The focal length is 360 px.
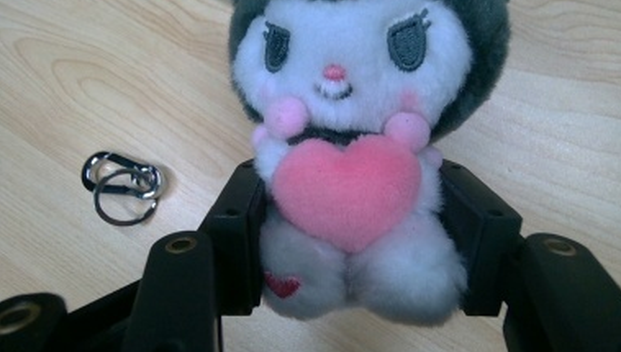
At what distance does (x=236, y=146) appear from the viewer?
0.19m

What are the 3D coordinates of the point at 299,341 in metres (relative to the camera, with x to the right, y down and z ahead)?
(-0.006, 0.081, 0.175)

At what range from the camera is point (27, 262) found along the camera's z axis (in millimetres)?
201

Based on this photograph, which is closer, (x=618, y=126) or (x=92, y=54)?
(x=618, y=126)

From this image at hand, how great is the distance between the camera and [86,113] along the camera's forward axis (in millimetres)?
203

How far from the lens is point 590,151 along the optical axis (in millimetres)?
161

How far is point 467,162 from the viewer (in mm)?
169

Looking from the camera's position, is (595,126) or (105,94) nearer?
(595,126)

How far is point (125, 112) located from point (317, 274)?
17.4cm

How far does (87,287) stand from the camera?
194 mm

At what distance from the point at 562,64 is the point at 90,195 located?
25.3 centimetres

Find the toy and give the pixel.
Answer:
[351, 151]

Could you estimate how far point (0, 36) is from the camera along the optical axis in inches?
8.53

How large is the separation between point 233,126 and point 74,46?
110mm

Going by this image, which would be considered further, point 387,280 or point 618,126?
point 618,126

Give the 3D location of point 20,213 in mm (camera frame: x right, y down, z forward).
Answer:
(-164, 21, 204)

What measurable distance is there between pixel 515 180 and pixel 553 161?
0.064ft

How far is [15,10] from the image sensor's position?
0.22 metres
